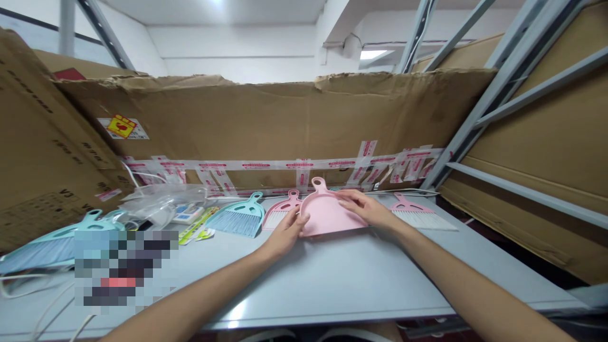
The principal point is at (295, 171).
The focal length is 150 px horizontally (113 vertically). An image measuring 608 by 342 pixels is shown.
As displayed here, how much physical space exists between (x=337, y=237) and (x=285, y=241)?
165 millimetres

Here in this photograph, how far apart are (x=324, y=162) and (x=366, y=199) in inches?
7.14

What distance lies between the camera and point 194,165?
0.474 metres

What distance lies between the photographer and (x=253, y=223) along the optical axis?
17.47 inches

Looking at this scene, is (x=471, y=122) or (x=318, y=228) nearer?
(x=318, y=228)

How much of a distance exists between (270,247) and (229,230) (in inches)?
7.28

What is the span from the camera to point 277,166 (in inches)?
18.43

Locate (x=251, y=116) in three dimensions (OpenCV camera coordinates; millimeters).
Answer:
(-107, -179, 371)

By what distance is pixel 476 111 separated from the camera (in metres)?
0.391

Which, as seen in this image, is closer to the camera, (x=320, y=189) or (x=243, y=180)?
(x=320, y=189)

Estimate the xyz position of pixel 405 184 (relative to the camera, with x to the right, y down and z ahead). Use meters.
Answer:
(0.443, 0.067, 0.603)

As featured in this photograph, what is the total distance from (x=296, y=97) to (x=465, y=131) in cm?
48.4

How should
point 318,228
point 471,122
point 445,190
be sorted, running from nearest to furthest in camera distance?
point 318,228
point 471,122
point 445,190

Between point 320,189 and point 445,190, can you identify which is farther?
point 445,190

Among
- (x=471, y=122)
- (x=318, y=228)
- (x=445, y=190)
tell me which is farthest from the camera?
(x=445, y=190)

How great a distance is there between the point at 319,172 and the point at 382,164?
206mm

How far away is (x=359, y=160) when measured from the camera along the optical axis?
0.472 meters

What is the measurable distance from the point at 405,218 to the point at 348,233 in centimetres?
19.4

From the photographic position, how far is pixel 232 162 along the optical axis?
46.1 centimetres

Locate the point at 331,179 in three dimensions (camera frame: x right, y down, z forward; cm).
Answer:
(13.9, 3.6, 56.7)

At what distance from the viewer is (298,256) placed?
0.355 m

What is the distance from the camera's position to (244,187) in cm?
54.7

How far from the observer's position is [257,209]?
496 mm
